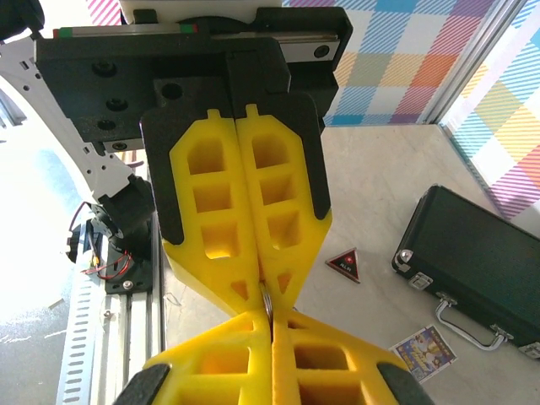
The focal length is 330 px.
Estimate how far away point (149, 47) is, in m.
0.094
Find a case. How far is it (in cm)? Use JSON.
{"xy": [481, 257], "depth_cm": 56.6}
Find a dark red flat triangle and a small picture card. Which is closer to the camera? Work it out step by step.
Dark red flat triangle: pixel (344, 263), depth ≈ 59.3 cm
Small picture card: pixel (426, 352), depth ≈ 50.9 cm
Comparison: 50.9 < 59.3
Closer: small picture card
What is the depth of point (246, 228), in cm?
9.5
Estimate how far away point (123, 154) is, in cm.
65.9
